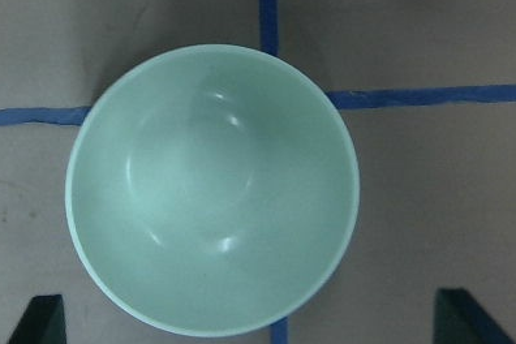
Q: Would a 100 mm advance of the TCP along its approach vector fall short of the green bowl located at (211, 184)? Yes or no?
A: Yes
